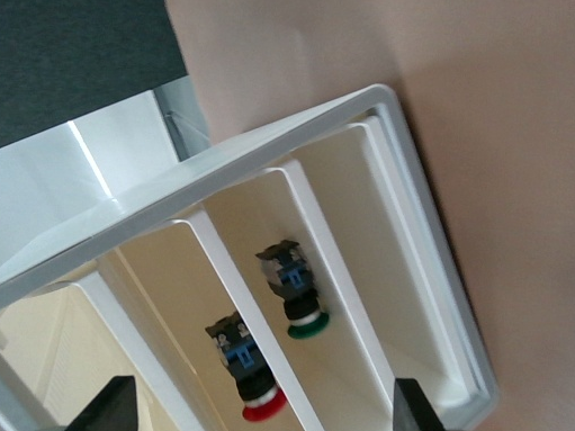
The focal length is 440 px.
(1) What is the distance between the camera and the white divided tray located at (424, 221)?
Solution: 31.2 centimetres
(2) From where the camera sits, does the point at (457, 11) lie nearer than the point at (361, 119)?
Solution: yes
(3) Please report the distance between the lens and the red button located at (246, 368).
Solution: 31.6 centimetres
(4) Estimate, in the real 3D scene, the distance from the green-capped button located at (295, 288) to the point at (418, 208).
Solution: 11.3 centimetres
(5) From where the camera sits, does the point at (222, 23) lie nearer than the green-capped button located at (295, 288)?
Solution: no
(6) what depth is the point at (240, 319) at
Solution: 30.5 centimetres
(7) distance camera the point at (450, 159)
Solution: 28.7 centimetres
